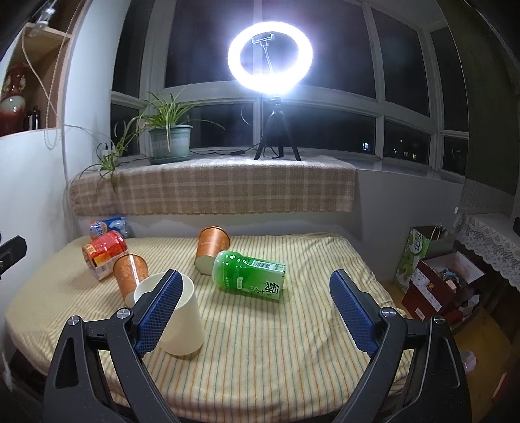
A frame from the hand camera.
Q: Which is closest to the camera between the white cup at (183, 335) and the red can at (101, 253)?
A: The white cup, by the look of it.
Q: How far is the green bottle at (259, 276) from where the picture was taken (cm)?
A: That's 29.3 cm.
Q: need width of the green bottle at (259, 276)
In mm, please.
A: About 56 mm across.
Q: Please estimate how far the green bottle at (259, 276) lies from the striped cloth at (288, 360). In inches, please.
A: Estimated: 5.3 in.
